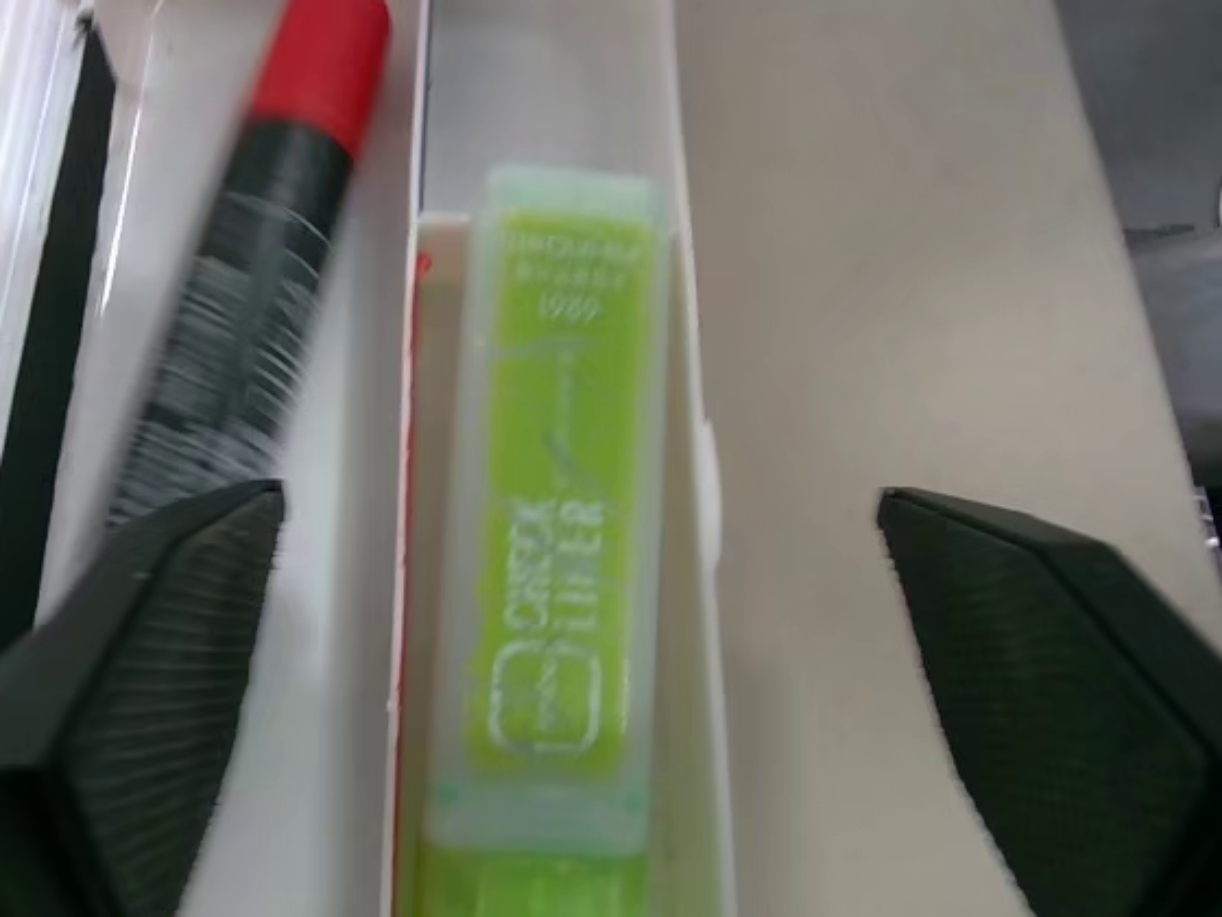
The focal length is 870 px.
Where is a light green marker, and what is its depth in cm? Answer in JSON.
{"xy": [535, 830], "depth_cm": 9.3}
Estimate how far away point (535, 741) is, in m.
0.095
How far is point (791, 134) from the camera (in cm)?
14.3
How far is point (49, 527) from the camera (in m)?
0.108
